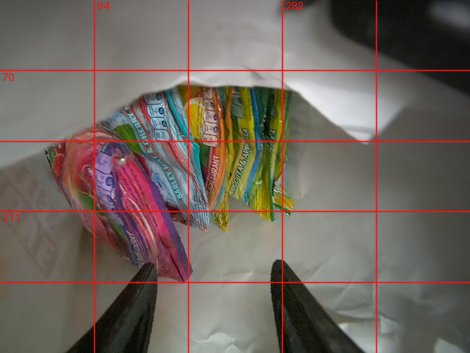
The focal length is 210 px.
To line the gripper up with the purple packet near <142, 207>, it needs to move 1.9 inches left.
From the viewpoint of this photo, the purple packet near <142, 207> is 5.7 inches away.
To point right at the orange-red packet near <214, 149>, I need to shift 0.1 inches right and 0.7 inches up.
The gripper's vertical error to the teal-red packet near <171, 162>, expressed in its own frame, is 0.4 inches up.
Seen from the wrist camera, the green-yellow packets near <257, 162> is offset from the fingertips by 1.6 inches right.
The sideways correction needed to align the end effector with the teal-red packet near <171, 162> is 1.2 inches left.
